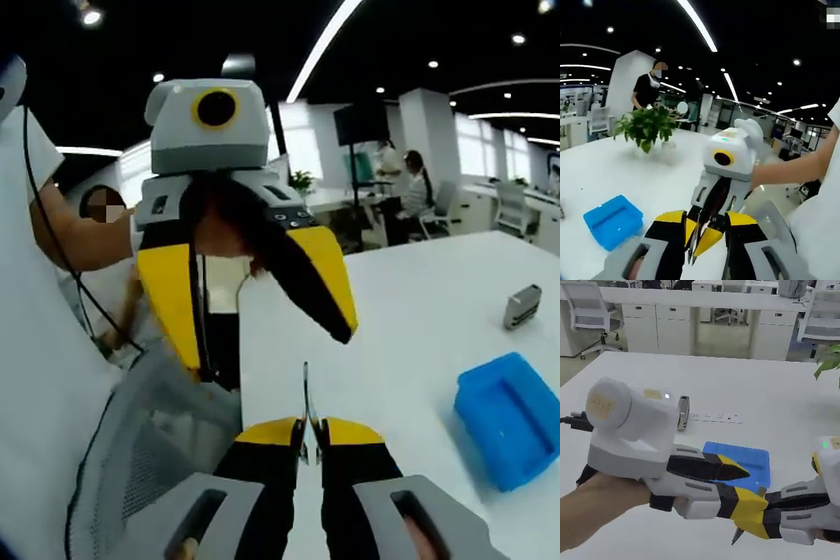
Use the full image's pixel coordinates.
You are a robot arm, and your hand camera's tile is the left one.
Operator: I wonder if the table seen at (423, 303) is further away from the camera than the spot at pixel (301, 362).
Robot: Yes
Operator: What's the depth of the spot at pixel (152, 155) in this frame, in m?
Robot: 0.12m
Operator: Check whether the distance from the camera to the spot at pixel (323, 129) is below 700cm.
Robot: Yes
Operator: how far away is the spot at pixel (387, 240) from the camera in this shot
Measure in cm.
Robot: 222cm
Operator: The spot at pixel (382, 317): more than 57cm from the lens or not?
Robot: No
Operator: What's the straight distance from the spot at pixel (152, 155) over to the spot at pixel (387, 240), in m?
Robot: 2.41m
